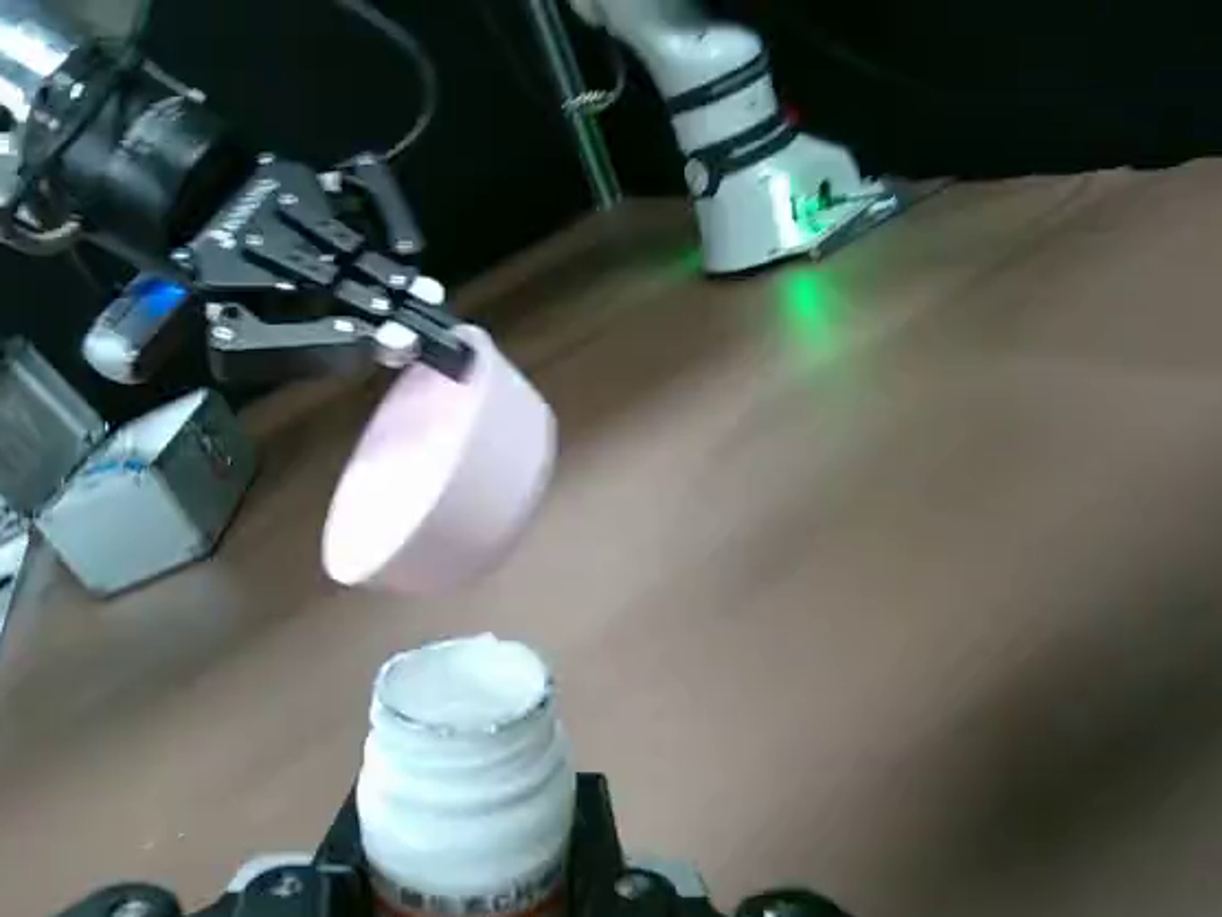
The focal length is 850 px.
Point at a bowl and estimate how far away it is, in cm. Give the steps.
Position in the image: (444, 470)
Edge pixels: (389, 589), (506, 355)
Size in pixels = sqrt((506 - 389)^2 + (589 - 355)^2) = 262 px
Real size ≈ 10.2 cm
Depth = focal length * real size / size in pixels = 850 * 10.2 / 262 = 33.1 cm
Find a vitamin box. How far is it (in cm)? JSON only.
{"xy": [466, 814], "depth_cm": 11.8}
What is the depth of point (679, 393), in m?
0.79
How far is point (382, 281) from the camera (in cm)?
34.0
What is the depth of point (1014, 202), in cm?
82.9
